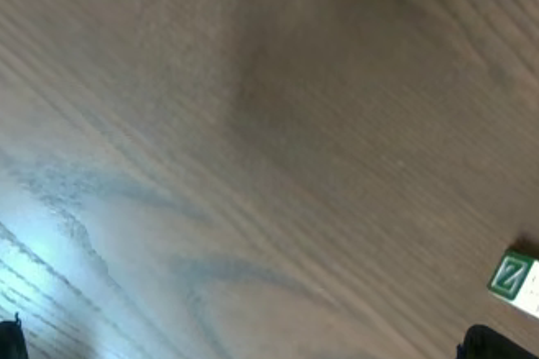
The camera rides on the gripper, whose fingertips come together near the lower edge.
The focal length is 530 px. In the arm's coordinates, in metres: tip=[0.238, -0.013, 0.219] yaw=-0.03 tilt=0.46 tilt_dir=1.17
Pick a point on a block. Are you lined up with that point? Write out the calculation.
Block: pixel (525, 284)
Spot straight below the gripper: (175, 207)
Offset right in the picture ~ 0.212 m
Offset up in the picture ~ -0.046 m
Picture right, in the arm's axes = (cos(yaw), sin(yaw)) = (cos(-0.03), sin(-0.03)) = (1.000, -0.030)
Picture up, in the arm's axes = (-sin(yaw), cos(yaw)) = (0.030, 1.000)
Move = offset right * picture right + offset up * picture up = 0.212 * (1.000, -0.030) + (-0.046) * (0.030, 1.000) = (0.211, -0.052) m
Goal = tip + move = (0.238, -0.013) + (0.211, -0.052) = (0.449, -0.065) m
Length of the move = sqrt(0.211**2 + (-0.052)**2) = 0.217 m
Lined up (within 0.02 m)? 0.217 >= 0.02, so no
